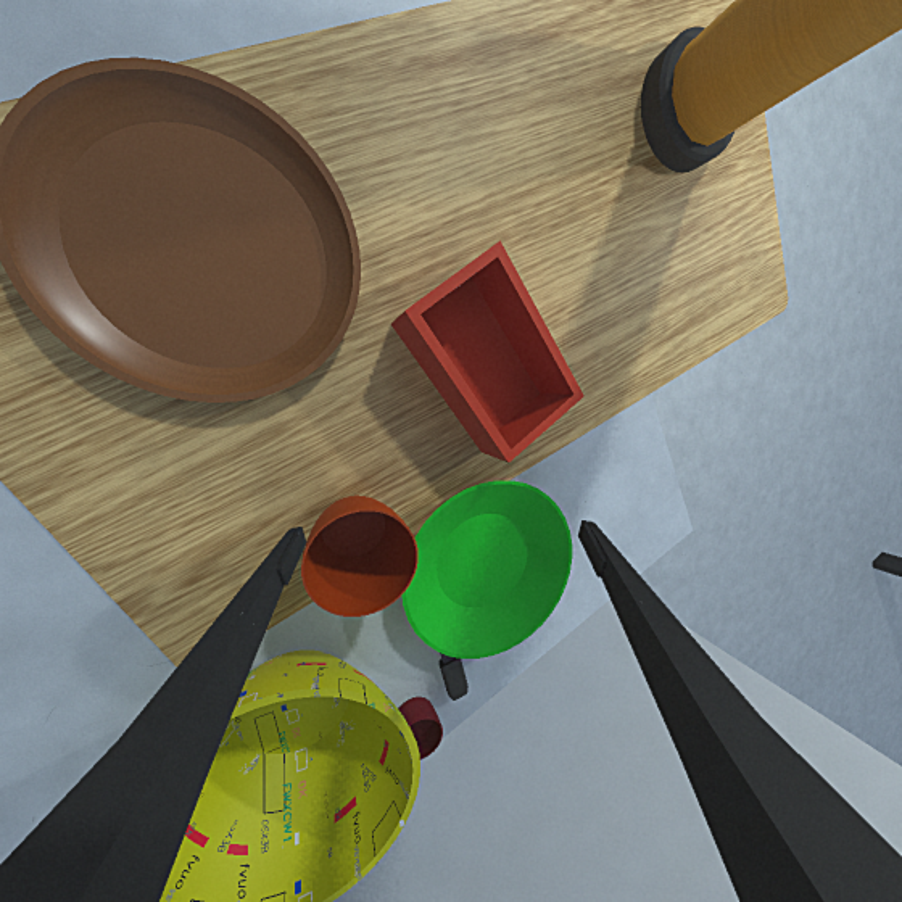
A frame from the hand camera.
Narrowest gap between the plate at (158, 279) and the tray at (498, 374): 2.5 centimetres
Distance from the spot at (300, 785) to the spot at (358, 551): 17.2 centimetres
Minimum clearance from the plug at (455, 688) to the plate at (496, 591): 1.5 centimetres
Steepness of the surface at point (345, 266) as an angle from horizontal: 37 deg
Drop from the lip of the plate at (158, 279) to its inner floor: 1.1 centimetres
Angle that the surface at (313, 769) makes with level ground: 61 deg
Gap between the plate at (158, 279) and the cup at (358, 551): 7.7 centimetres
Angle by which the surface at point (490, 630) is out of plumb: 56 deg
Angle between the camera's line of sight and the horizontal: 68 deg
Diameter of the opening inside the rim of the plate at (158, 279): 15.9 centimetres
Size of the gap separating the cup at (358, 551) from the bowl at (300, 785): 3.5 centimetres
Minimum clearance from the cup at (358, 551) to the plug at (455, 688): 10.9 centimetres
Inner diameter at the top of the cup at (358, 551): 6.2 centimetres
